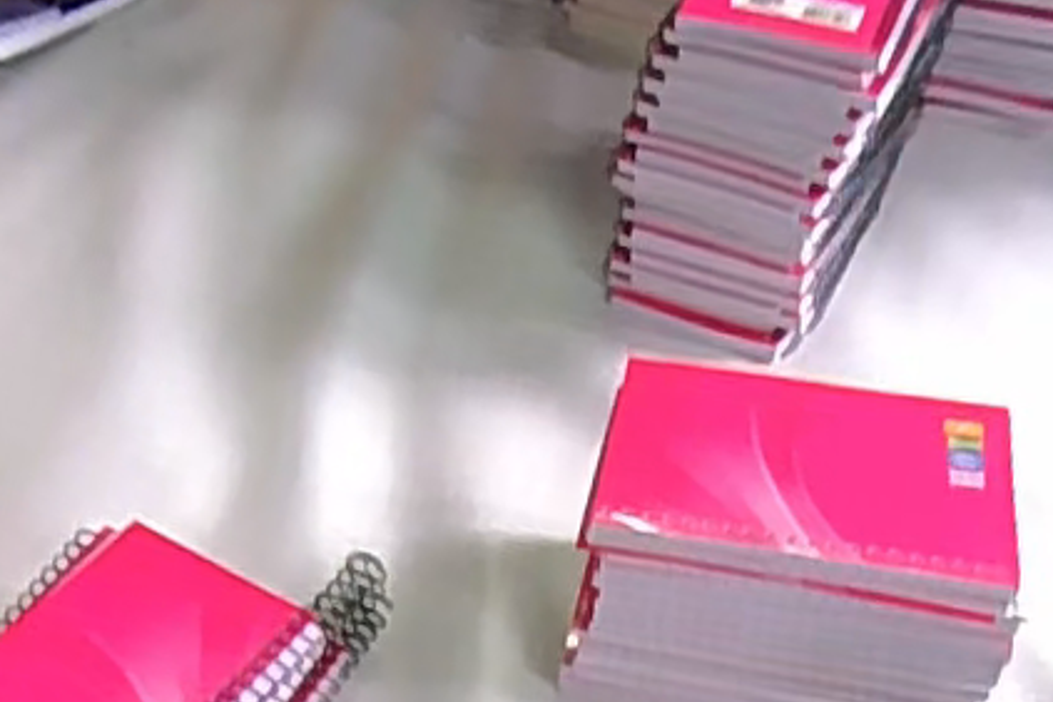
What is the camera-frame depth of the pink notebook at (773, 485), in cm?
45.8
